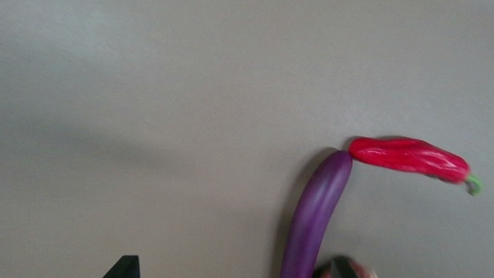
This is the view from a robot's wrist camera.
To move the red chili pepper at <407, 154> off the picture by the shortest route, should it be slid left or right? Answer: right
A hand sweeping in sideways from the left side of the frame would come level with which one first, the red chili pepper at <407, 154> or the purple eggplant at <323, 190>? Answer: the purple eggplant
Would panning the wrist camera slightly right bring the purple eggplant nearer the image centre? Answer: yes
